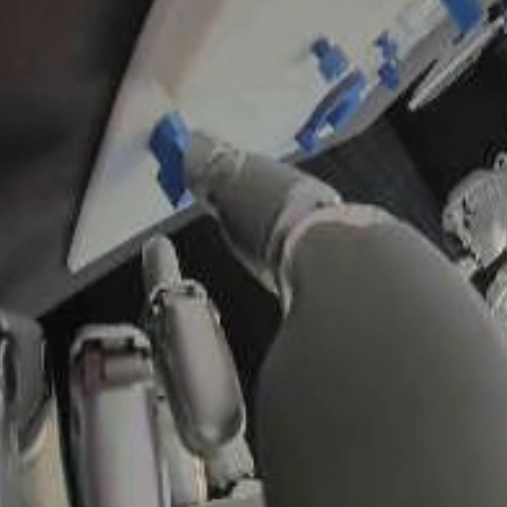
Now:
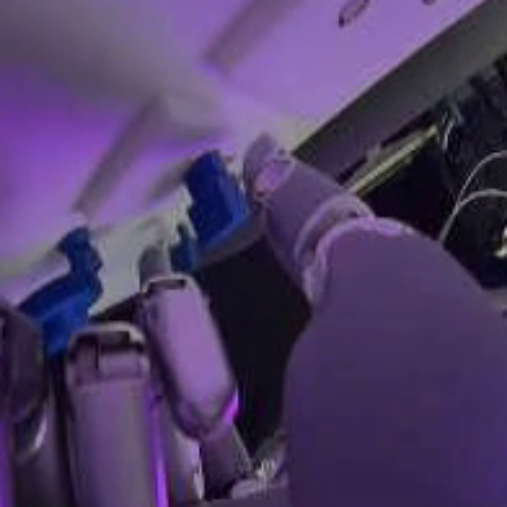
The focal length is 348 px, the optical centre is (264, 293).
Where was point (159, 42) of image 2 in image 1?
out of view
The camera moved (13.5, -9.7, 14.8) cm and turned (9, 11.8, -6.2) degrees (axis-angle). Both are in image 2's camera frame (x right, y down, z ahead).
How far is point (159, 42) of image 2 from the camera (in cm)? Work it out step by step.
In image 1: out of view, so can't triangulate
Depth: about 7.1 cm
